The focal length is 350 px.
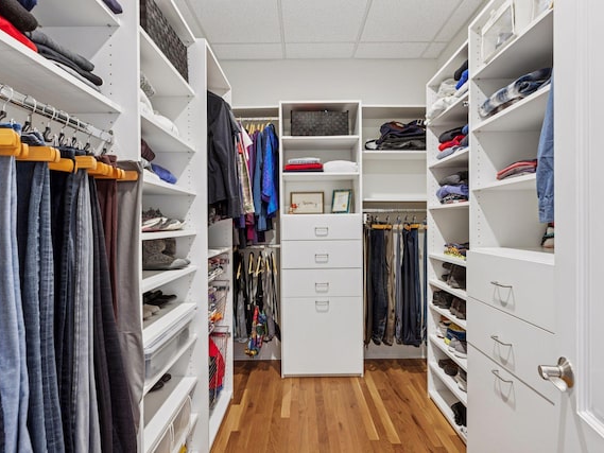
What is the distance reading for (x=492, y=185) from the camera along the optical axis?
1.60 metres

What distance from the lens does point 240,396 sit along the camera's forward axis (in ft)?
7.95

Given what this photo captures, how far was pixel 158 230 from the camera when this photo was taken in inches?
55.8

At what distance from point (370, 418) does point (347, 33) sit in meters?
2.63

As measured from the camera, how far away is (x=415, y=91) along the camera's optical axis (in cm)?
305

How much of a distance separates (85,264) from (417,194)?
2.77 metres

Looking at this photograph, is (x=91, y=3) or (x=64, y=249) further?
(x=91, y=3)

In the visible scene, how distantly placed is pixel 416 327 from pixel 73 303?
8.30ft

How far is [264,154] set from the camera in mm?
2718

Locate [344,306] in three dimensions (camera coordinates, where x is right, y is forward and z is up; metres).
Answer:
(0.32, 2.67, -0.60)

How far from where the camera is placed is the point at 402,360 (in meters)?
3.02

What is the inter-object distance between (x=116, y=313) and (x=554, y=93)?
46.8 inches

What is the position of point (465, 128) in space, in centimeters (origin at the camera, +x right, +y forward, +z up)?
(90, 195, 54)

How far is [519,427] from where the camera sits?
121 cm

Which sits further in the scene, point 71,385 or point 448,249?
point 448,249

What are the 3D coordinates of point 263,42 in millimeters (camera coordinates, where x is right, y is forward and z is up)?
(-297, 2739, 1430)

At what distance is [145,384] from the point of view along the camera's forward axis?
1196 millimetres

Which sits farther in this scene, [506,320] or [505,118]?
[505,118]

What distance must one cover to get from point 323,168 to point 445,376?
1.67 m

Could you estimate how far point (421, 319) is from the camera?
2.77 metres

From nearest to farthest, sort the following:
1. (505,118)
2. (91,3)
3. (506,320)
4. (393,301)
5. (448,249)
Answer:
(91,3) → (506,320) → (505,118) → (448,249) → (393,301)

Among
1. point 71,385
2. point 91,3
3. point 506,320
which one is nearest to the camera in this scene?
point 71,385

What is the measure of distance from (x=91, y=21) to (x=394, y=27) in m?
2.13
